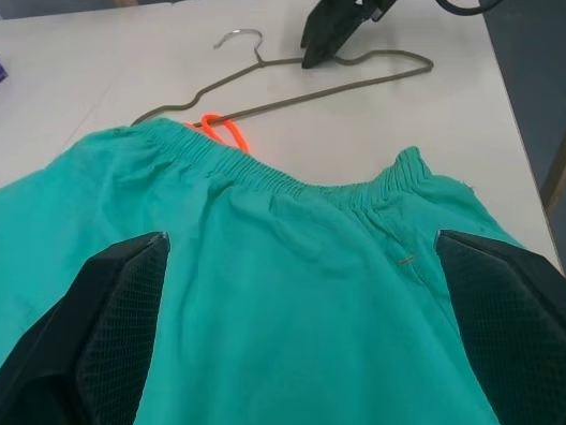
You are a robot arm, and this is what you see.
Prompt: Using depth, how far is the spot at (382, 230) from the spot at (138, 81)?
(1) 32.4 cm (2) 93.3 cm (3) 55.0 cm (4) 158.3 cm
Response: (1) 32.4 cm

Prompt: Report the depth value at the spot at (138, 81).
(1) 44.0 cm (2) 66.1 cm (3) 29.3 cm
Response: (1) 44.0 cm

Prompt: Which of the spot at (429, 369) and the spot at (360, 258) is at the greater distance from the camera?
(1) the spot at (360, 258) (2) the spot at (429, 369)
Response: (1) the spot at (360, 258)

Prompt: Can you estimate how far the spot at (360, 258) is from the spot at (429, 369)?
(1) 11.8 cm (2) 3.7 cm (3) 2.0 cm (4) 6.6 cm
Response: (4) 6.6 cm

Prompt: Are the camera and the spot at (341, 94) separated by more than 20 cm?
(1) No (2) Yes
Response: (2) Yes

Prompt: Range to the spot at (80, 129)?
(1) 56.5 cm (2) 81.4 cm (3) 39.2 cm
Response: (3) 39.2 cm

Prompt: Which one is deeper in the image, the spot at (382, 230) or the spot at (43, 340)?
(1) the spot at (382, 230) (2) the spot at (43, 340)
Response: (1) the spot at (382, 230)

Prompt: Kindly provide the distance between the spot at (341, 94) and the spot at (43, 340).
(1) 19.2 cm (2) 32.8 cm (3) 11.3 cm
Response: (2) 32.8 cm

